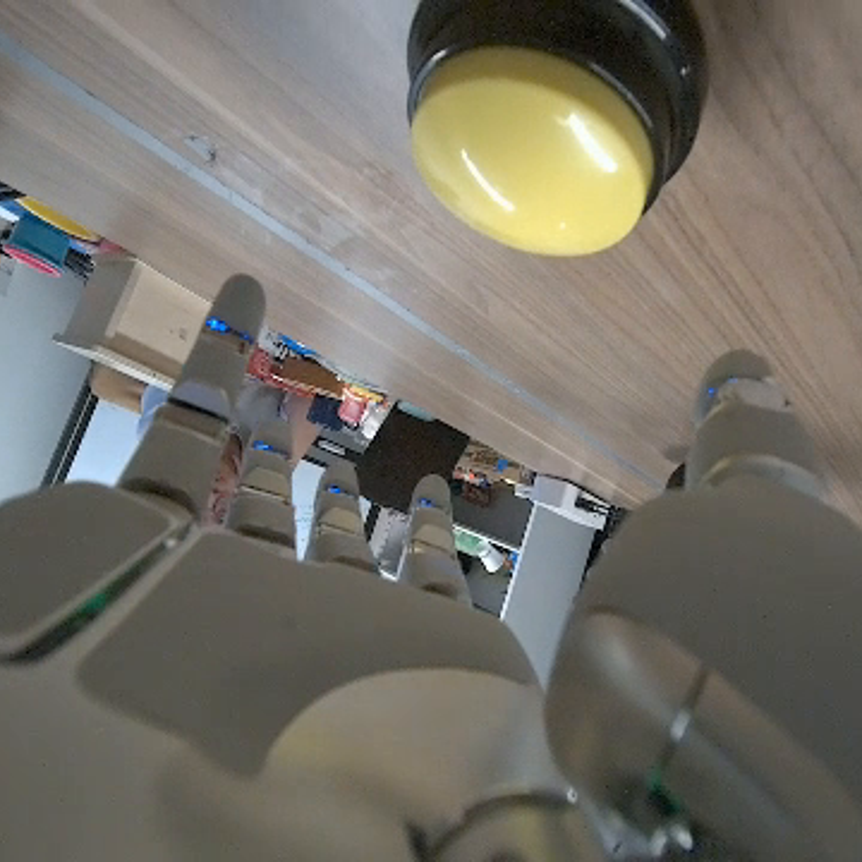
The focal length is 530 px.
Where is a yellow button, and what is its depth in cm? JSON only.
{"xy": [530, 144], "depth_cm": 13.9}
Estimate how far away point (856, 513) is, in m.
0.477
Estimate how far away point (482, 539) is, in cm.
233.5
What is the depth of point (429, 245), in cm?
28.4
